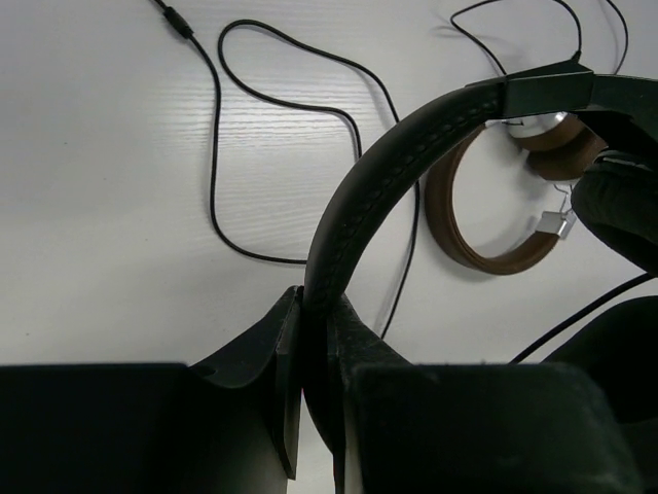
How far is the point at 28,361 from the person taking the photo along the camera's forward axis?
25.6 centimetres

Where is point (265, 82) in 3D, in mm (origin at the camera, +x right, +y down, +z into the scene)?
(-51, -130, 306)

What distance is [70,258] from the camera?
0.262m

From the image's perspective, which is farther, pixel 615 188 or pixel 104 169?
pixel 104 169

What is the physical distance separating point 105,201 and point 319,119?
16.9cm

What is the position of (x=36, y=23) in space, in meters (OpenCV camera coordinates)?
(-0.183, -0.142, 0.246)

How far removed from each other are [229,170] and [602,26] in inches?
18.05

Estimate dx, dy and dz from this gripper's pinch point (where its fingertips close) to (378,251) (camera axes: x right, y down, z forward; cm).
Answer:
(4.7, -1.7, 20.6)

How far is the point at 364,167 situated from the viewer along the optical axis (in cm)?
10.9

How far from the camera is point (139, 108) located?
27.2 centimetres

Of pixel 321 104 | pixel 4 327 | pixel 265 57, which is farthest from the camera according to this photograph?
pixel 321 104

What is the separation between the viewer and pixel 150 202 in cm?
27.9

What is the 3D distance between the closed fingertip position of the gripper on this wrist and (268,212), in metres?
0.176

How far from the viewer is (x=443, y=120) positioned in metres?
0.103

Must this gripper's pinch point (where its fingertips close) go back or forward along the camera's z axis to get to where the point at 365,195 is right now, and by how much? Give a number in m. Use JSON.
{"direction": "back", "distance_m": 0.043}

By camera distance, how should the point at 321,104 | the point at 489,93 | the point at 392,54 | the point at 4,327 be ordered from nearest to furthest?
the point at 489,93 → the point at 4,327 → the point at 321,104 → the point at 392,54

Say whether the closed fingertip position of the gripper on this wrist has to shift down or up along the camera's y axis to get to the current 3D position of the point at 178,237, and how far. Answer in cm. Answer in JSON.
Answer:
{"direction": "up", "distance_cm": 2.7}

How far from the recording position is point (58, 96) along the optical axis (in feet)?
0.830

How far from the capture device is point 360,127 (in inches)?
13.40

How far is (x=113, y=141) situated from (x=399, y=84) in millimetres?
235

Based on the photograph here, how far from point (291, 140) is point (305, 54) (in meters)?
0.070

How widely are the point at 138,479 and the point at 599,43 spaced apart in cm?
58.9

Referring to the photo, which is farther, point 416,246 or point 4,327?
point 416,246

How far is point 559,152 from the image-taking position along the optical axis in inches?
14.77

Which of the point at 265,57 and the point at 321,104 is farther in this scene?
the point at 321,104

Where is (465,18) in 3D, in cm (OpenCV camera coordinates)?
(12.6, -22.2, 37.7)
